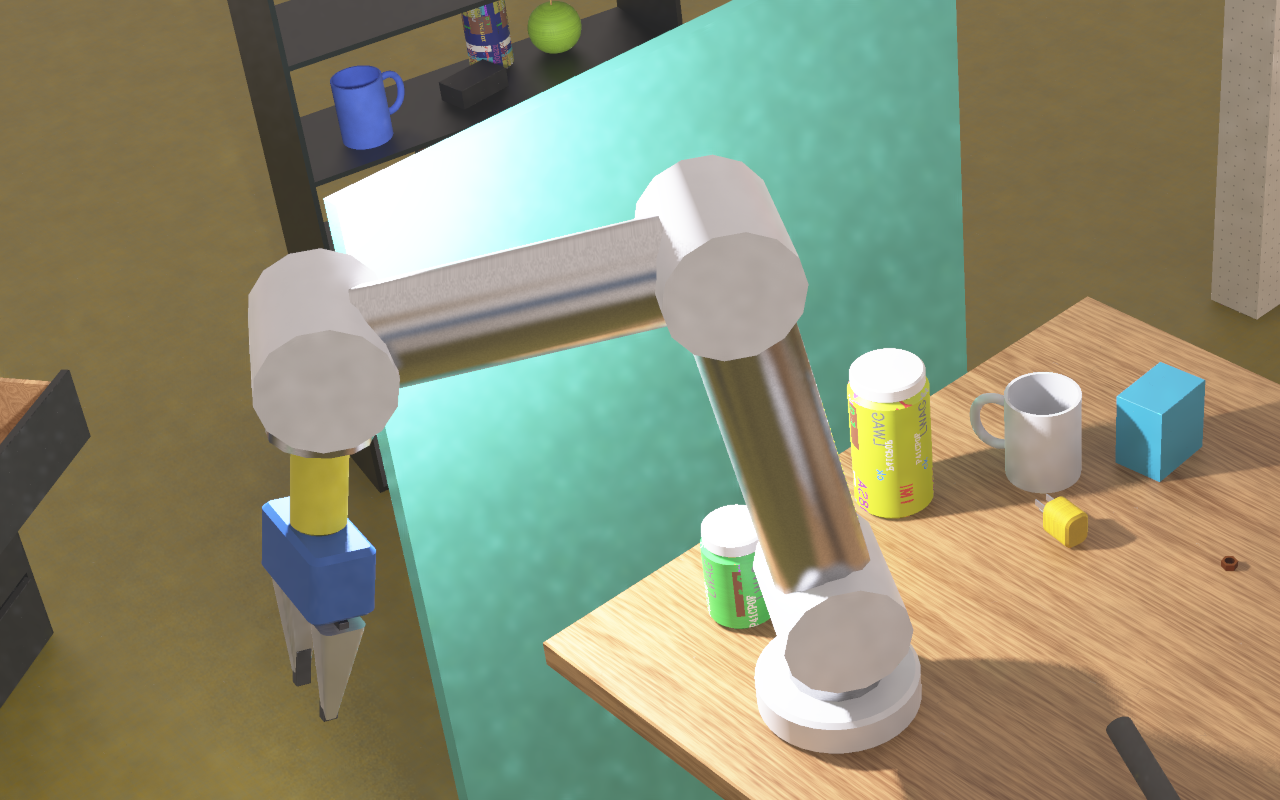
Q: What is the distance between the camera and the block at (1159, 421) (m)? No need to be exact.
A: approximately 2.0 m
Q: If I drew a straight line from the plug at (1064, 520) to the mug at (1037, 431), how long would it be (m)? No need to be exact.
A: approximately 0.1 m
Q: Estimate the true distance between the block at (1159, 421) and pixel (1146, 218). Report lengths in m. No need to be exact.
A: approximately 1.8 m
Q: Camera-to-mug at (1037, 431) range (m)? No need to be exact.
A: approximately 2.0 m
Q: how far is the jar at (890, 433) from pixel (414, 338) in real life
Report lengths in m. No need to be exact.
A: approximately 0.6 m
